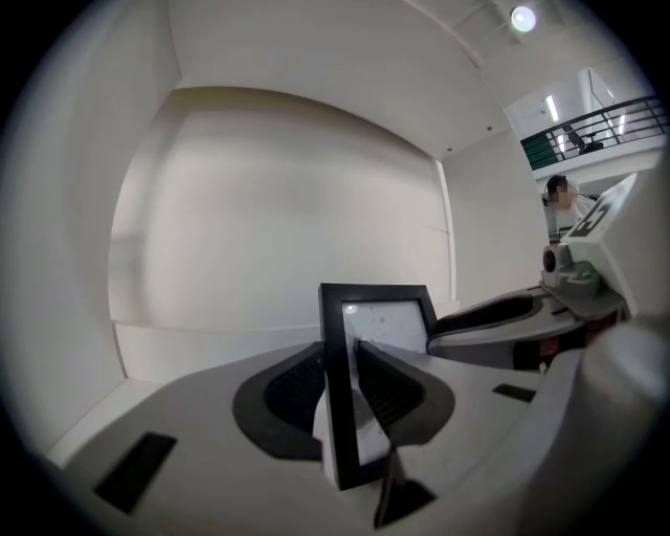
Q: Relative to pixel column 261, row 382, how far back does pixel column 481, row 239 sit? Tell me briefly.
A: 26.5 cm.
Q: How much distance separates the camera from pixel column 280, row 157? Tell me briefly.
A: 26.1 cm, roughly.
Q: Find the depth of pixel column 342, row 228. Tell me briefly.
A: Roughly 29.5 cm.
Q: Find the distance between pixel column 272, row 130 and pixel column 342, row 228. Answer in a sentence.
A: My estimate is 26.1 cm.
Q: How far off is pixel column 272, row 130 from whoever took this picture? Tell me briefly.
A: Approximately 25.5 cm.
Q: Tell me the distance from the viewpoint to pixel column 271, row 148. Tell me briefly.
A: Maybe 25.5 cm.
